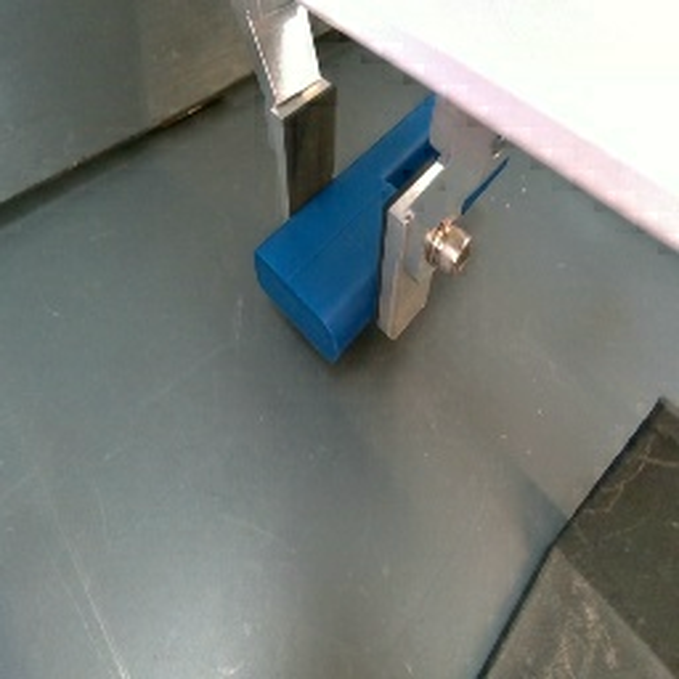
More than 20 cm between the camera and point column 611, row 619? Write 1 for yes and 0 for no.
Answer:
0
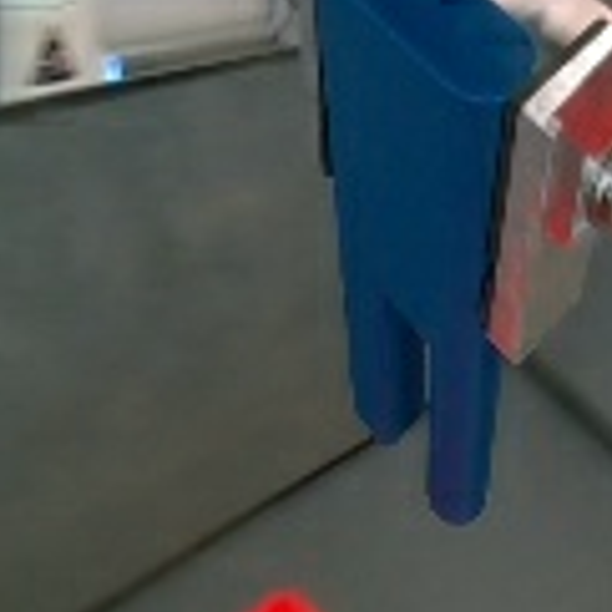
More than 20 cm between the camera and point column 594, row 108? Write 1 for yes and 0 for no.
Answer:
0
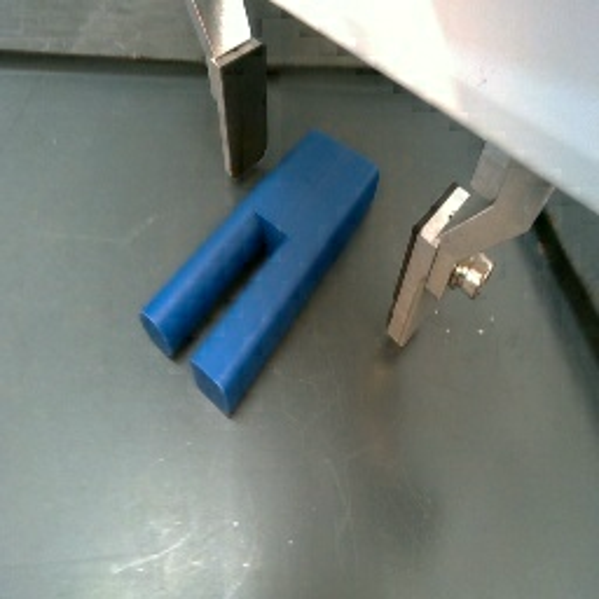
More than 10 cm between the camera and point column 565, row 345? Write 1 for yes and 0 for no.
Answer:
1
